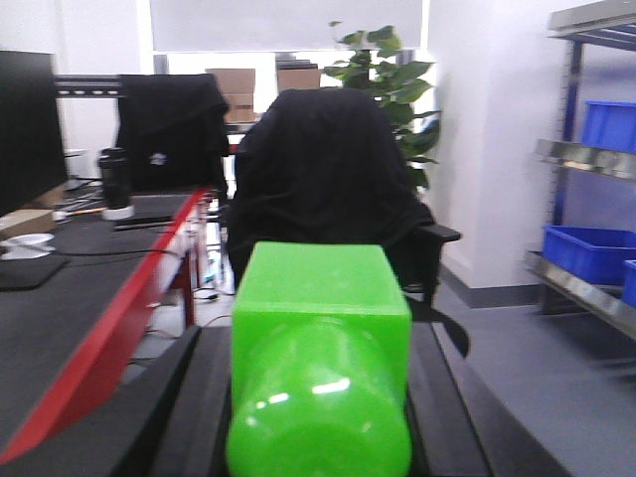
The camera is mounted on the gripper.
What distance is pixel <532, 101> from the camera at (meters)? Format: JSON -> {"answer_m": 2.65}
Tell me the distance from the camera to the bright green block at <320, 287>. I need it in meters. Format: JSON -> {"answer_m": 0.09}
Tell me the depth offset from pixel <633, 412> to pixel <601, 226>. I need it in meters. Format: JSON -> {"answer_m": 0.81}
Pixel <606, 350> is how far from the camera (meters)? Format: JSON -> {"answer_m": 2.39}
Which lies at a shorter distance from the camera: pixel <270, 383> or pixel <512, 231>? Format: JSON -> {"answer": "pixel <270, 383>"}
Can you tell how far pixel <216, 352> is from the camera (meters)? Format: JSON -> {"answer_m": 0.10}
Compute the norm of the vector from pixel <216, 352> to the bright green block at <320, 287>. I need it in meters. Format: JSON -> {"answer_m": 0.03}
Between pixel <532, 101> and pixel <601, 226>, how far is it (meters)? Format: JSON -> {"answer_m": 0.80}
